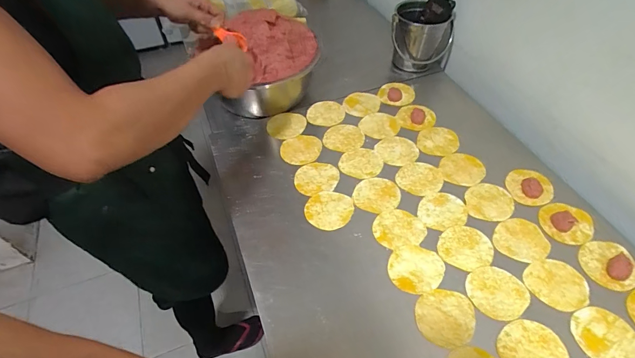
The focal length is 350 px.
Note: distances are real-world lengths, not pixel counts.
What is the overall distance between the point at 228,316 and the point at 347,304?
2.874ft

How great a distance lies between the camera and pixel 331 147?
0.736m

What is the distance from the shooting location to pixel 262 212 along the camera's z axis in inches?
25.32

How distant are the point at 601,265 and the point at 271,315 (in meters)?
0.518

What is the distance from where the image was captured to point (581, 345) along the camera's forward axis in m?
0.486

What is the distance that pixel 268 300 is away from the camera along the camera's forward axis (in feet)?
1.767

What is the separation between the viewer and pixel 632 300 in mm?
523

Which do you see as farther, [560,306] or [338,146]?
[338,146]

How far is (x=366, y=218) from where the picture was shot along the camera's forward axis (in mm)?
630

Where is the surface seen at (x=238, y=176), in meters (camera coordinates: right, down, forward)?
(-0.156, -0.006, 0.697)

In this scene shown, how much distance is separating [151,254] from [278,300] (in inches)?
12.63

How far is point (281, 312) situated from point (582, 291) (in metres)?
0.450

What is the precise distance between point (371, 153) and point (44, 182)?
0.563 metres

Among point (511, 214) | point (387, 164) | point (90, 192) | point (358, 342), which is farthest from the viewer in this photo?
point (387, 164)

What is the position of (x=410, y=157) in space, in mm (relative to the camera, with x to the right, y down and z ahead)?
(188, -43, 715)

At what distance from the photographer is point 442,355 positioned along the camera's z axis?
18.83 inches

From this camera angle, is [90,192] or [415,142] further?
[415,142]

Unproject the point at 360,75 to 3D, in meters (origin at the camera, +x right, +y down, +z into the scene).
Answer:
(0.112, -0.269, 0.921)

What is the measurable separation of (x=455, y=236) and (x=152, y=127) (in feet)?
1.608

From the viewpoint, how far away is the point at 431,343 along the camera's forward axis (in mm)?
487

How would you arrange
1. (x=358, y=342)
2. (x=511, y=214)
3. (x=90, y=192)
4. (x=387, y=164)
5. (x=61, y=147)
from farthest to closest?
(x=387, y=164) > (x=511, y=214) > (x=90, y=192) > (x=358, y=342) > (x=61, y=147)

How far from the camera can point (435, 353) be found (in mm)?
479

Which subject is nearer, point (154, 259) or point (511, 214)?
point (511, 214)
